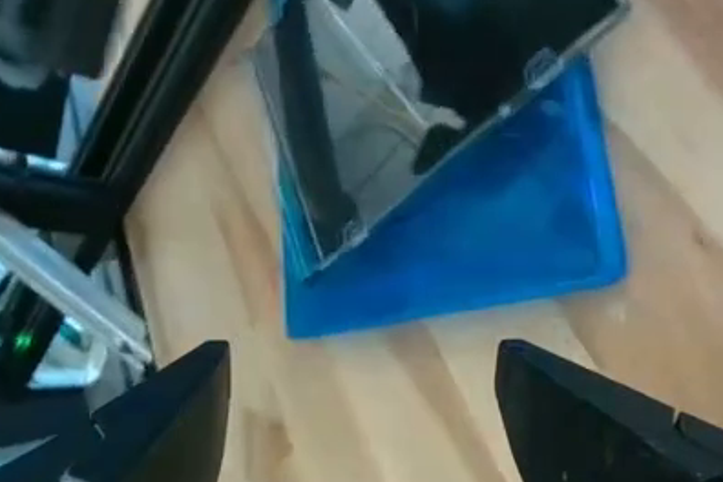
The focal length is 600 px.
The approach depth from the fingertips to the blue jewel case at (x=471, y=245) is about 87 millimetres.
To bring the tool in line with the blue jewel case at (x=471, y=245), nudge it right.
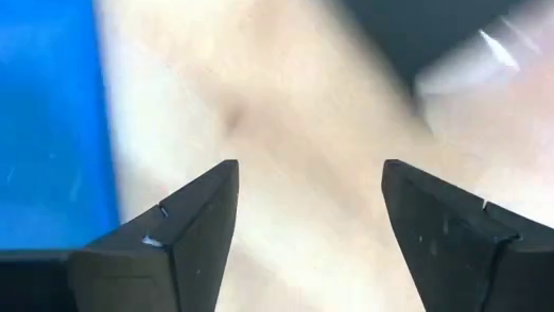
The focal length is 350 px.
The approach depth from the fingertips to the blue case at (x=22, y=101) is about 62 millimetres.
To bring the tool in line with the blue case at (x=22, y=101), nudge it left.
